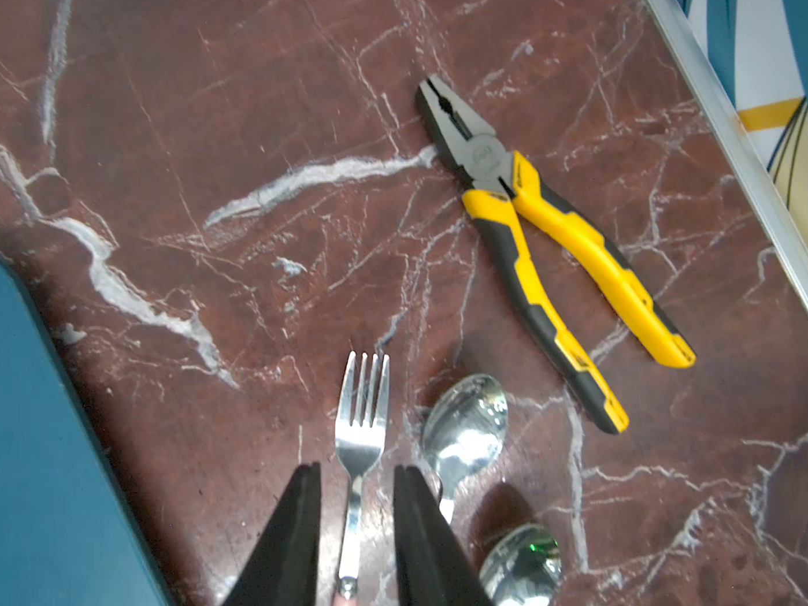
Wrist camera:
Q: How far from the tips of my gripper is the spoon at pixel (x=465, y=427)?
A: Approx. 9.1 centimeters.
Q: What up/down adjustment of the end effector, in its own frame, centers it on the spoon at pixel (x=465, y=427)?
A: Down: 4.8 centimeters.
